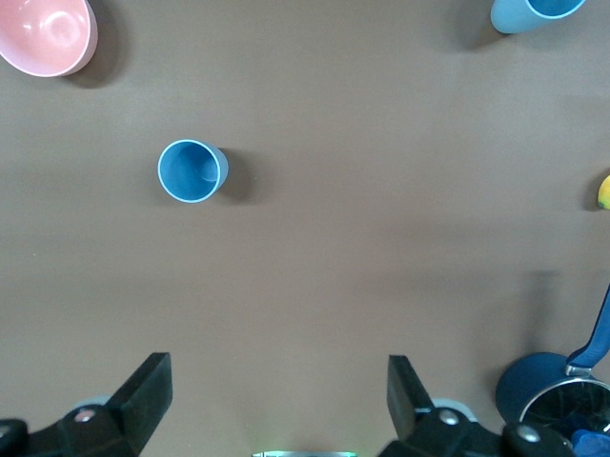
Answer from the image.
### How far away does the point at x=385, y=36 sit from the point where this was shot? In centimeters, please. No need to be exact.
52 cm.

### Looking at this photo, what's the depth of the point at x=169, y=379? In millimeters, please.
151 mm.

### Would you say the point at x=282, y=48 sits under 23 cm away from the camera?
No.

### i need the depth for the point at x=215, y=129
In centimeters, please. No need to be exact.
55 cm.

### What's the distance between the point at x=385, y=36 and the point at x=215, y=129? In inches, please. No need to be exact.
11 in.

